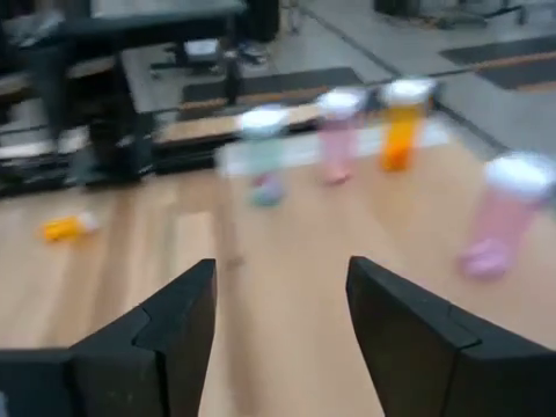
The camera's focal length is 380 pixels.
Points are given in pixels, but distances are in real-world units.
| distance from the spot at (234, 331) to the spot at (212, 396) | 63 mm. |
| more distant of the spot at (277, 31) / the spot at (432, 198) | The spot at (277, 31). |
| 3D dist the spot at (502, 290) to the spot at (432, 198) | 81 mm. |
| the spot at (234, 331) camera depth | 350 mm. |
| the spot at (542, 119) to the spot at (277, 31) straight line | 2519 mm. |
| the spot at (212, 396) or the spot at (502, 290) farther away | The spot at (212, 396). |
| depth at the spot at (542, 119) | 2437 mm. |
